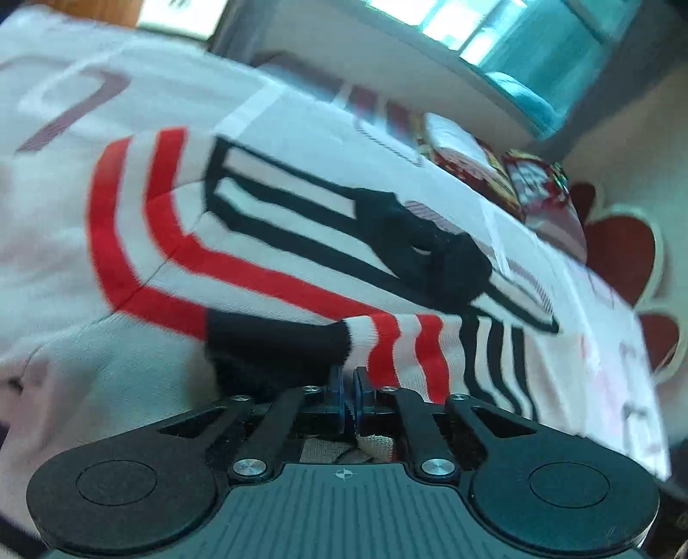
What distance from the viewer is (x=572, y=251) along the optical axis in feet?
4.200

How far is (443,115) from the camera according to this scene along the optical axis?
5.176ft

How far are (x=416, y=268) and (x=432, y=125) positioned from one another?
1.402m

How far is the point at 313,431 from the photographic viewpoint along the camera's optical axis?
0.099 meters

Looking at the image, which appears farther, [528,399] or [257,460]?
[528,399]

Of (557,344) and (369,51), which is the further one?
(369,51)

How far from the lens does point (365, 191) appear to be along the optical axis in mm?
285

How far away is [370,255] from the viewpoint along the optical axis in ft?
0.766

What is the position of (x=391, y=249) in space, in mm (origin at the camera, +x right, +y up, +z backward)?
(34, 41, -249)

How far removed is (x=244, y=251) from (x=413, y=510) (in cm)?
15.9

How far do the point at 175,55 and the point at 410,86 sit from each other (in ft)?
5.156

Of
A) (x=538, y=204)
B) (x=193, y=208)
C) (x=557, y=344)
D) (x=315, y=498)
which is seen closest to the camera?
(x=315, y=498)

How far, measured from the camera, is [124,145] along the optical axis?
15.7 centimetres

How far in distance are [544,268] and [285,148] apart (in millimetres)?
428

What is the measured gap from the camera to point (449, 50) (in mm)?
1337

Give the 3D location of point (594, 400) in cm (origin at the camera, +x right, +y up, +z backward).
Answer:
(33.2, -13.3, -32.2)

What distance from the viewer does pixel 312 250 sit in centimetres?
20.4

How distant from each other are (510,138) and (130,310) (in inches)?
84.35

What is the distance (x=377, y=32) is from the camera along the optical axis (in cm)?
124.0

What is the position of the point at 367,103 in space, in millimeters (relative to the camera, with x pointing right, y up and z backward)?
(100, 1058, -1475)

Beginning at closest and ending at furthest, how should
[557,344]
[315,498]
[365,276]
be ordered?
1. [315,498]
2. [365,276]
3. [557,344]

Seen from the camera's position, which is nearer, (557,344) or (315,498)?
(315,498)

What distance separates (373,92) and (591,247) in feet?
5.069
